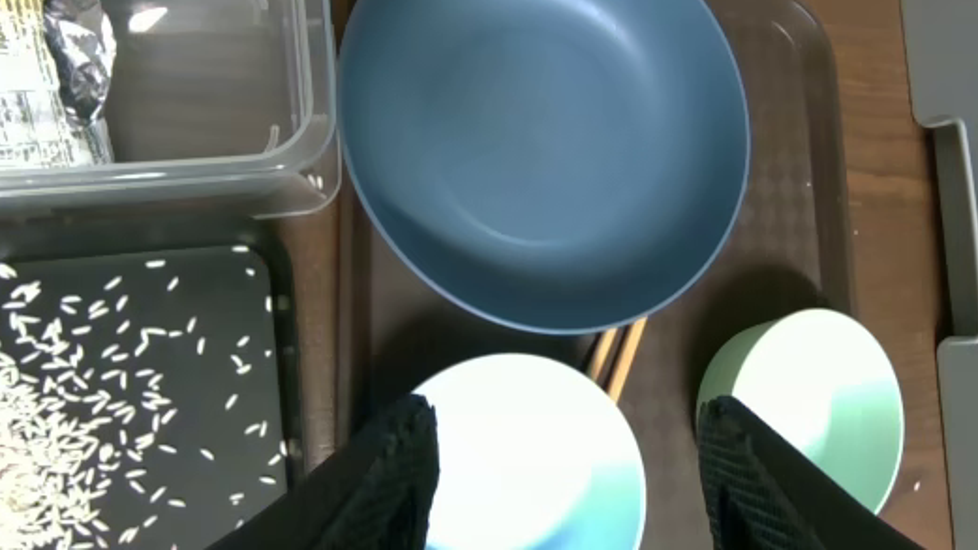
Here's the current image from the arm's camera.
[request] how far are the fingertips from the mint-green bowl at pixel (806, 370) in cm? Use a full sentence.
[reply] The mint-green bowl at pixel (806, 370) is located 31.1 centimeters from the end effector's fingertips.
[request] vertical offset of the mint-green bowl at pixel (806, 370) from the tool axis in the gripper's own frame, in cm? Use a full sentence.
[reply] The up/down offset of the mint-green bowl at pixel (806, 370) from the tool axis, in the tool frame, is 17.2 centimeters down.
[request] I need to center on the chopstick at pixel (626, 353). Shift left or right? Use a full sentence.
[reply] Relative to the end effector, the chopstick at pixel (626, 353) falls on the right.
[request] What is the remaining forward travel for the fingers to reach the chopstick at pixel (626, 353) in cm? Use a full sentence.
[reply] Depth-wise, along the approach, the chopstick at pixel (626, 353) lies in front of the fingers by 18.8 centimeters.
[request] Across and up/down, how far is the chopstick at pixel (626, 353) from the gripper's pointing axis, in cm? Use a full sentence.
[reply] To center the chopstick at pixel (626, 353) on the tool axis, the gripper moves 3.2 centimeters right and 13.7 centimeters down.
